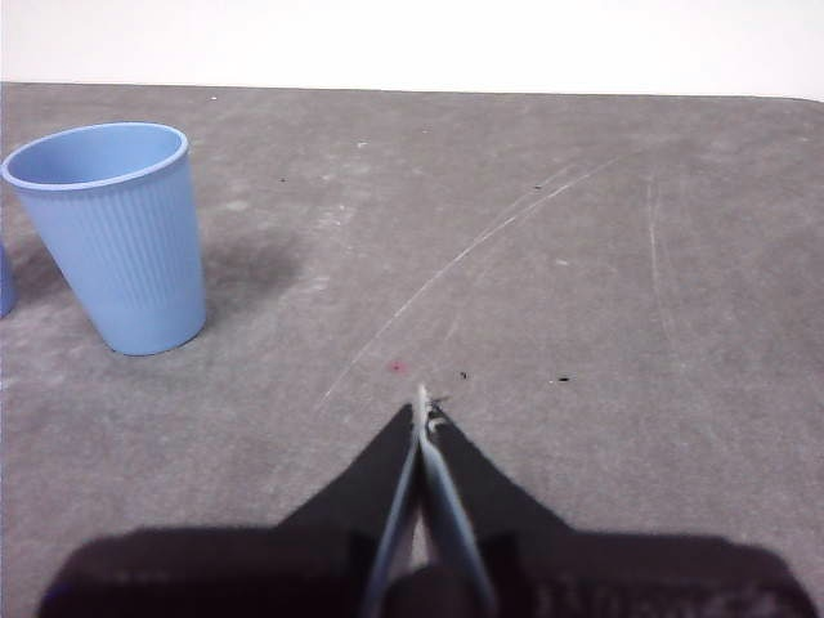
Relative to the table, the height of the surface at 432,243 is 0.0 centimetres.
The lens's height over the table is 21.0 centimetres.
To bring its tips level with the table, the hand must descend 11.0 centimetres.
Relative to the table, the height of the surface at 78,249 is 6.9 centimetres.
